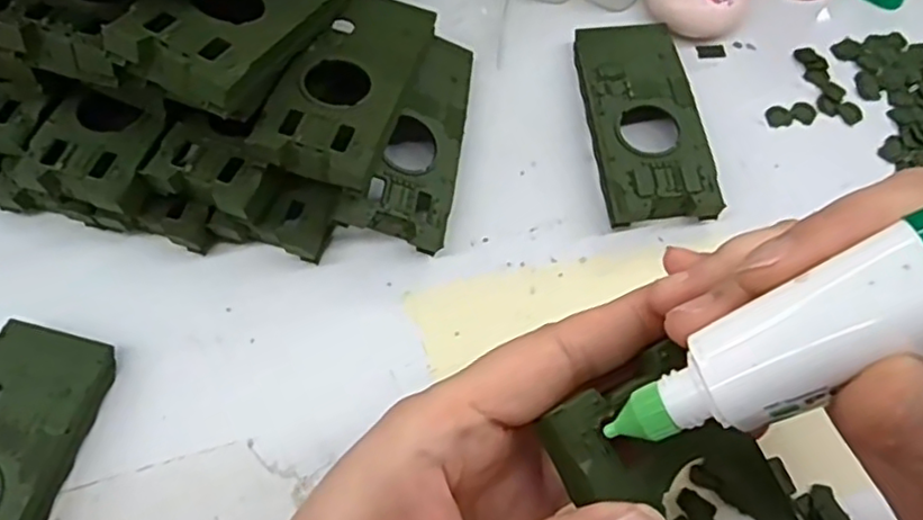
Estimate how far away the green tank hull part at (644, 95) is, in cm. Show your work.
Endpoints: (624, 25), (666, 219)
Actual size ≈ 9.0 cm
Size in the image = √((666 - 624)² + (219 - 25)²) = 198 px
Focal length ≈ 700 px
Depth = focal length · actual size / size in the image = 700 · 9.0 / 198 = 31.8 cm
